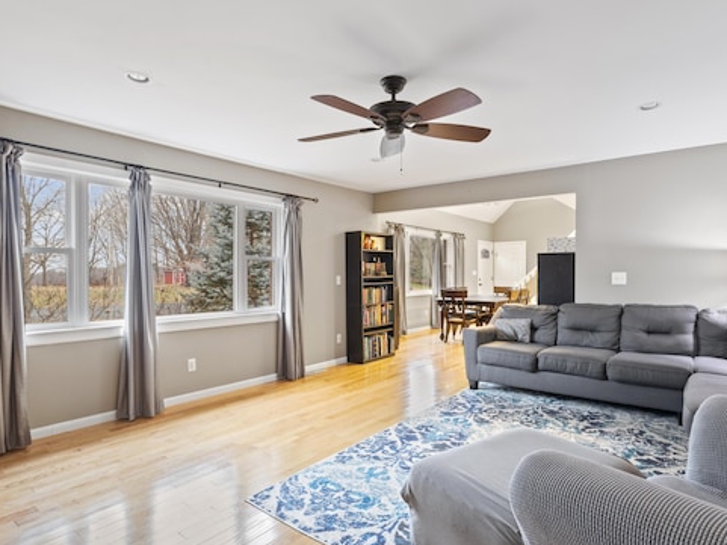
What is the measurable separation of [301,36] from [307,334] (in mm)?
3862

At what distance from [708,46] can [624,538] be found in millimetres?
2657

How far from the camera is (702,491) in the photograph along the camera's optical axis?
1.53 metres

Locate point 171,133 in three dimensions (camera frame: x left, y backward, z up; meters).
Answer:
(1.66, -3.87, 1.20)

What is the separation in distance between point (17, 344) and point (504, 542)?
3451 millimetres

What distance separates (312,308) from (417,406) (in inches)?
83.1

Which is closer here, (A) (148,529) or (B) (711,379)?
(A) (148,529)

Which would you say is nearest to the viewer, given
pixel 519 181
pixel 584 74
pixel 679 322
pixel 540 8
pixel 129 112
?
pixel 540 8

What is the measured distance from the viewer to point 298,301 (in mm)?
5248

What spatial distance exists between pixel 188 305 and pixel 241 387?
106 cm

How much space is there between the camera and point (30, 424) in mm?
3363

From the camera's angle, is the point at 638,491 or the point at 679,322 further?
the point at 679,322

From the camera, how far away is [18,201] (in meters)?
3.25

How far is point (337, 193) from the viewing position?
6030mm

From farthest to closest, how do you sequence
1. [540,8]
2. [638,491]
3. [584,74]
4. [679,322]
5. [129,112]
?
[679,322], [129,112], [584,74], [540,8], [638,491]

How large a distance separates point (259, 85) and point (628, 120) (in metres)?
2.87

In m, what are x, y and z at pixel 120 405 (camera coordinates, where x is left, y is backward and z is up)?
(2.10, -3.82, -1.15)

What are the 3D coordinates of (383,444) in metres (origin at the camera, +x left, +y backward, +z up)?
(-0.14, -3.16, -1.25)

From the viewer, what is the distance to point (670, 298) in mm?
4489

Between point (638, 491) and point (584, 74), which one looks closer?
point (638, 491)

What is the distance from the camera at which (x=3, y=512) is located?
234cm

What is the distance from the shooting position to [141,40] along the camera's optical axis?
7.72 ft

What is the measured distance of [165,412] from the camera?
4.01 m
